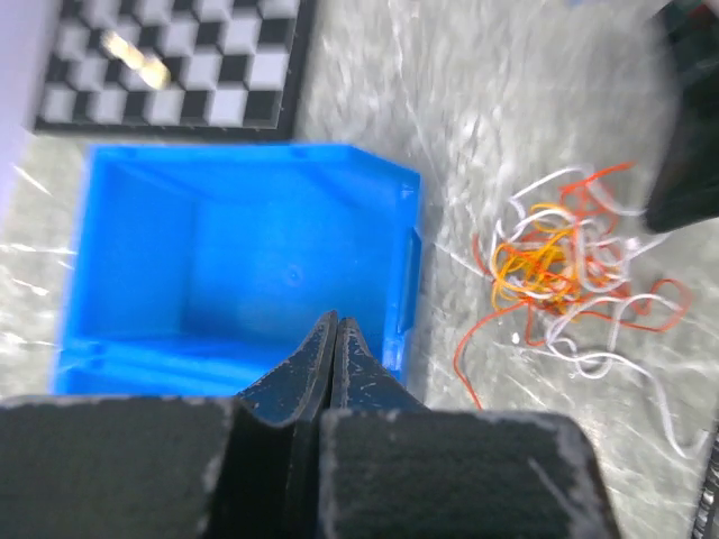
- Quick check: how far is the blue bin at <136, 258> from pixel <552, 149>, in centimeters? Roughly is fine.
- Somewhere around 34 cm.
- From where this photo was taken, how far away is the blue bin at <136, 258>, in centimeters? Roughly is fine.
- Roughly 36 cm.
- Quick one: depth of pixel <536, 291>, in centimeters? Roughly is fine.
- Around 33 cm.
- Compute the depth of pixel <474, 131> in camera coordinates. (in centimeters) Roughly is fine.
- 36 cm from the camera.
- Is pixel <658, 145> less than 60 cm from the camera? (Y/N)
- Y
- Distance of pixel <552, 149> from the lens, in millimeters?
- 337 mm or so.
